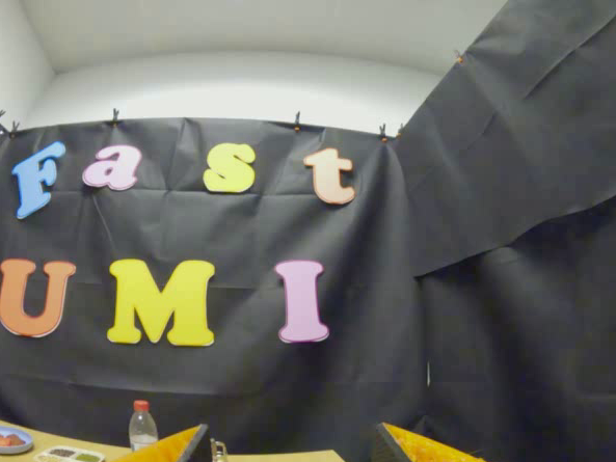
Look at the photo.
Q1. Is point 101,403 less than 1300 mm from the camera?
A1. Yes.

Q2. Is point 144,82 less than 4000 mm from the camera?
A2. Yes.

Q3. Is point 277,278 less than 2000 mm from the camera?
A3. Yes.

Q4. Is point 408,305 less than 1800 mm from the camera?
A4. Yes.

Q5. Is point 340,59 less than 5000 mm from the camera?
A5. Yes.

